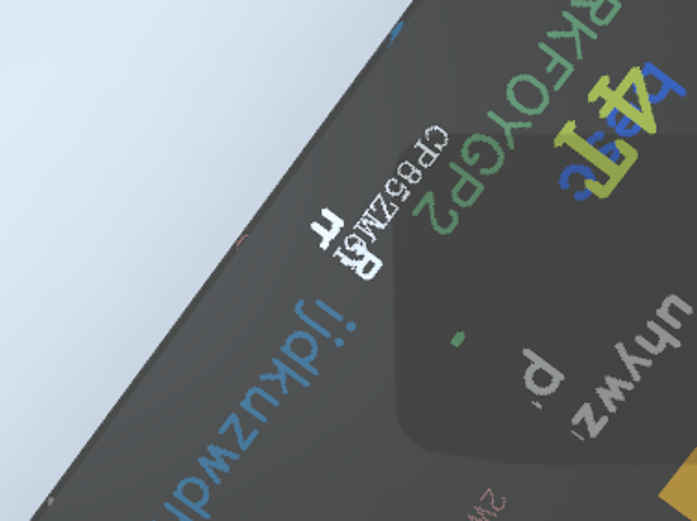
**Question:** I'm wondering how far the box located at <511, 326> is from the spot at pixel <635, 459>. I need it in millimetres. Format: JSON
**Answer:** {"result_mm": 26}

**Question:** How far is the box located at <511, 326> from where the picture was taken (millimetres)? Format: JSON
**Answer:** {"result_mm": 123}

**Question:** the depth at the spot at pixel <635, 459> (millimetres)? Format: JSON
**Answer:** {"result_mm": 126}

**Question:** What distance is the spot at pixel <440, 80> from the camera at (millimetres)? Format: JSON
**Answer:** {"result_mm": 119}

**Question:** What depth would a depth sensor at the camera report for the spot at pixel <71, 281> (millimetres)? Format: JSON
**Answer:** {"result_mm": 142}

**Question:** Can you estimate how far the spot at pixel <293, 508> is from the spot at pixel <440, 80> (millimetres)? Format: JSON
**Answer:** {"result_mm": 62}

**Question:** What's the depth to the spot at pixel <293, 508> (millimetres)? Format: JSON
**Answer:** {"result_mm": 121}

